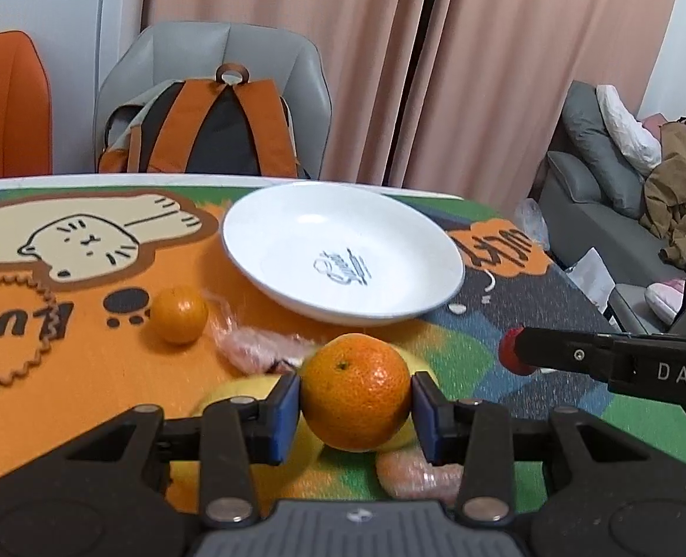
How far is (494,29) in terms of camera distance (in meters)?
1.48

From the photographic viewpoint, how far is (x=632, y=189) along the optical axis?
1.72 meters

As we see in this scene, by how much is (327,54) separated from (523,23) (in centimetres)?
85.3

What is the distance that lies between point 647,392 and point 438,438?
84 millimetres

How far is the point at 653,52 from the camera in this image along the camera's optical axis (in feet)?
5.84

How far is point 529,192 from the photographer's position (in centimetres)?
213.2

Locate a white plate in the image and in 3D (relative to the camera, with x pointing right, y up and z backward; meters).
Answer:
(342, 253), at (-0.001, 0.023, -0.411)

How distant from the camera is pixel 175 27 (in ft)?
2.51

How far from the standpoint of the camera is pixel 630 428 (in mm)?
291

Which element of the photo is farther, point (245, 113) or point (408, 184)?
point (408, 184)

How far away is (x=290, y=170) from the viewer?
0.74 meters

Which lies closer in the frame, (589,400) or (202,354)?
(202,354)

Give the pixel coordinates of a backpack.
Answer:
(215, 127)

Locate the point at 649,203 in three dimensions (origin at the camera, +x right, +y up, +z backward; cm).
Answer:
(142.8, 35.0, -166.3)

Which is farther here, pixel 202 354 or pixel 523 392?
pixel 523 392

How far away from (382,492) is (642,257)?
171.3cm

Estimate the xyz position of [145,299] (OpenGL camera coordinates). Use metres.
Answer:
(-0.155, -0.016, -0.319)

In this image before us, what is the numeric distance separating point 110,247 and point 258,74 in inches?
23.13

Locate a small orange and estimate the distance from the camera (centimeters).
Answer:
(179,314), 27.5 centimeters

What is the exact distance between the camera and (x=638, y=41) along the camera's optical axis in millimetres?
1706
